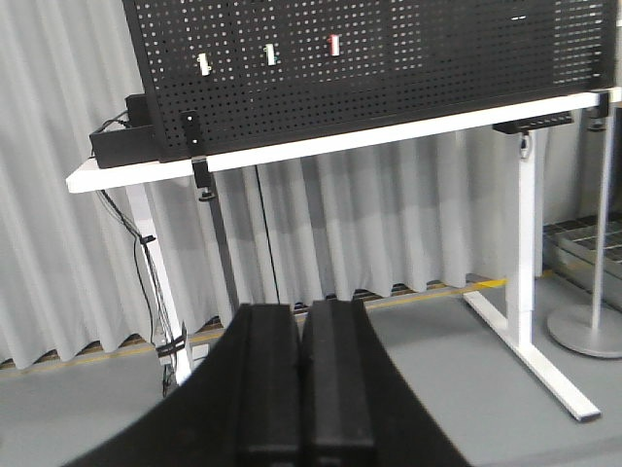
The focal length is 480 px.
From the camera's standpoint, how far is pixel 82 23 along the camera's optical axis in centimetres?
152.9

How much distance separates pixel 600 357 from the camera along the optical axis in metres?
1.470

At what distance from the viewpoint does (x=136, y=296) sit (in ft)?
5.882

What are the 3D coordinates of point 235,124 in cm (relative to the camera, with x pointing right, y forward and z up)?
(-12.7, 95.6, 17.8)

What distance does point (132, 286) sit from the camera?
178.0 centimetres

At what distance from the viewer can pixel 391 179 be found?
180.6cm

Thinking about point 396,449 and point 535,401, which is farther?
point 535,401

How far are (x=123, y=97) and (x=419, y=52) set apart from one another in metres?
1.038

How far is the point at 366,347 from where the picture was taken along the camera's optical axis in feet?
0.318

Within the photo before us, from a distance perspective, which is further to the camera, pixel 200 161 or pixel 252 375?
pixel 200 161

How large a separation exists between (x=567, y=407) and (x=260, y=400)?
1.496 meters

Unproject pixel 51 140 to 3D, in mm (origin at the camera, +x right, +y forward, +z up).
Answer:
(-817, 1588, 240)

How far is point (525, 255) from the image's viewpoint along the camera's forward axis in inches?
55.93

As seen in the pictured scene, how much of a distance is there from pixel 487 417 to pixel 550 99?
849 millimetres

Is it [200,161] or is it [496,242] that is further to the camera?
[496,242]

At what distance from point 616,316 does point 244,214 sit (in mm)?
1302

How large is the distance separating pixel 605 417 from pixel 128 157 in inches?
53.05

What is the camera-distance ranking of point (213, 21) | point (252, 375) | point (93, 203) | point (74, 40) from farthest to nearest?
point (93, 203), point (74, 40), point (213, 21), point (252, 375)

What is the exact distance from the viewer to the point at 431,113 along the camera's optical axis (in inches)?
39.71

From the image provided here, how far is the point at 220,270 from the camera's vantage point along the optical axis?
1758mm

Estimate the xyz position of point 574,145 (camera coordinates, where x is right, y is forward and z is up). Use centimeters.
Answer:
(113.1, 198.6, 28.0)

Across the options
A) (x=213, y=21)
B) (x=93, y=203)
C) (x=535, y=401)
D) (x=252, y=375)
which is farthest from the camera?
(x=93, y=203)

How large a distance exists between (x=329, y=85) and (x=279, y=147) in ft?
0.523
